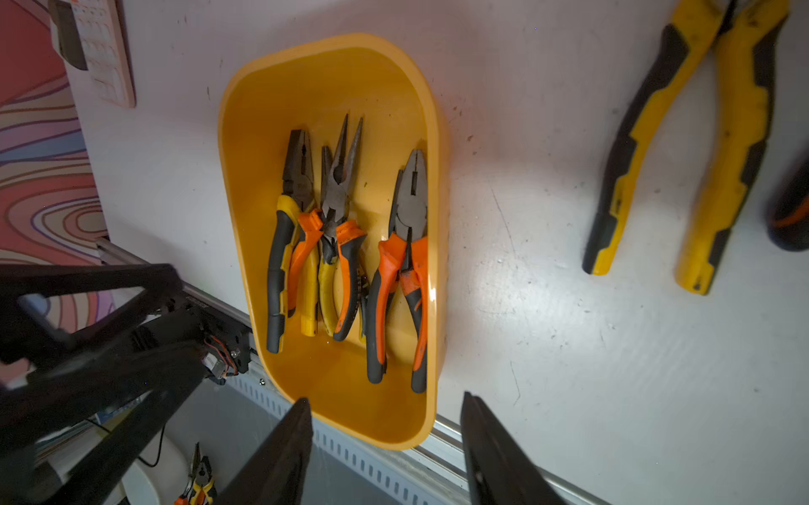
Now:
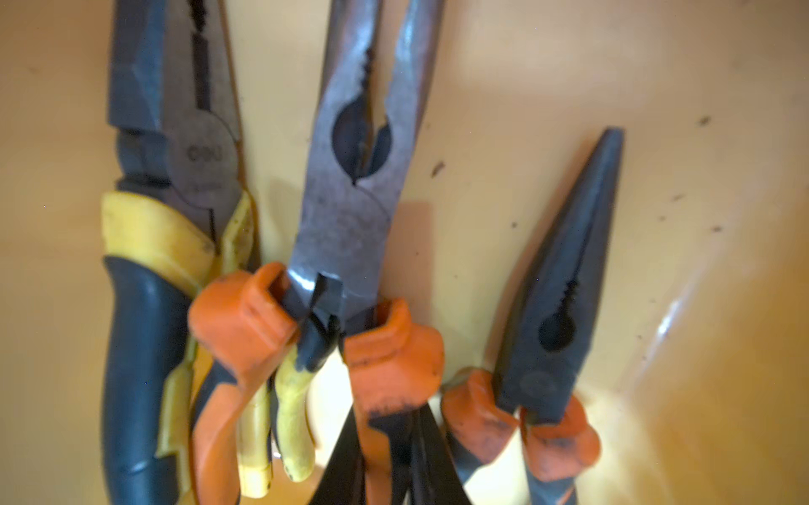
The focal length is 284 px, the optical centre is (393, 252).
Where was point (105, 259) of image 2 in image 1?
[276, 211]
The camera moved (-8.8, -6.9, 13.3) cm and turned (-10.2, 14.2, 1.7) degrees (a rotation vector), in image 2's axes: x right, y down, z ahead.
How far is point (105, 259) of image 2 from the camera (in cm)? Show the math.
Same point in image 1: (276, 211)
Lens distortion: small
Corrected for the turn = (276, 211) rotated by (10.2, -14.2, -1.7) degrees = (171, 152)
Parallax in y = 152 - 259 = -107 px
Pixels from centre = 152 - 252 = -100 px
Depth = (focal length * move down - pixels from centre * move ahead) / parallax = (284 * (-6.9) - (-100) * 13.3) / (-107) = (-1959.6 - (-1330)) / (-107) = -629.6 / (-107) = 5.9 cm
